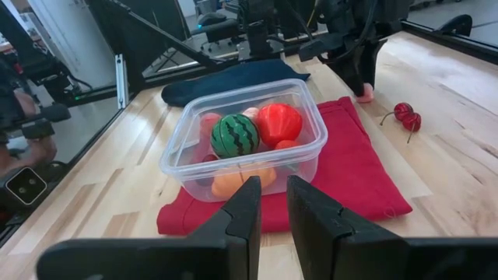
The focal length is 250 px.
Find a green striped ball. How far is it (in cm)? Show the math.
Location: (235, 134)
Endpoints: (211, 139), (257, 131)
Span in pixels = √((257 − 211)² + (139 − 131)²) = 47 px
Physical span ≈ 5.8 cm
Distance from the camera = focal length × physical span / span in pixels = 250 × 5.8 / 47 = 30.9 cm
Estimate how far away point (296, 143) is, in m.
0.287
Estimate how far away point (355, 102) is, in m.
0.403
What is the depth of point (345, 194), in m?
0.243
